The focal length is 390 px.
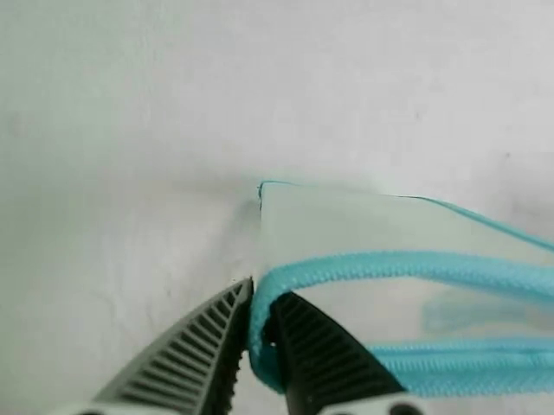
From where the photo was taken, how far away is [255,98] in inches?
11.84

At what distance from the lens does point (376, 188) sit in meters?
0.307

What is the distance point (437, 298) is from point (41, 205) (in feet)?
0.979

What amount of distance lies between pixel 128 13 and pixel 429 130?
0.247 m

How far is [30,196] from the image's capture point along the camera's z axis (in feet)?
0.930

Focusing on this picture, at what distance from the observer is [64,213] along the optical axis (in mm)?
285

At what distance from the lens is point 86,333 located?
0.285 m

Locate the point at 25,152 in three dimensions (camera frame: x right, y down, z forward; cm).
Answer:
(-17.4, -3.6, 28.4)

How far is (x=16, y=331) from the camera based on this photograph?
0.280m

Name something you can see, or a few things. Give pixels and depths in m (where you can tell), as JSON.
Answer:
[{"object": "pouch", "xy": [346, 221]}, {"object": "white table", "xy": [129, 130], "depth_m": 0.291}]

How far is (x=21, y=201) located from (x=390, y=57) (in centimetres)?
29.7

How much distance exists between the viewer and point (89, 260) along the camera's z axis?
28.6 cm

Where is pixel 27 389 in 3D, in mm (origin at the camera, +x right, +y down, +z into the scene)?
(-171, 134, 280)

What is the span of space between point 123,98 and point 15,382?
0.218 meters

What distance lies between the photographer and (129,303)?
28.8 centimetres
